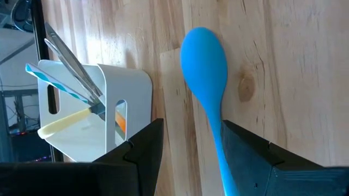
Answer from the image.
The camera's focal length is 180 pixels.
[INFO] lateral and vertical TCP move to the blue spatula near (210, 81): right 1.1 inches, up 0.3 inches
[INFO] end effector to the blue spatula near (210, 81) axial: 3.7 inches
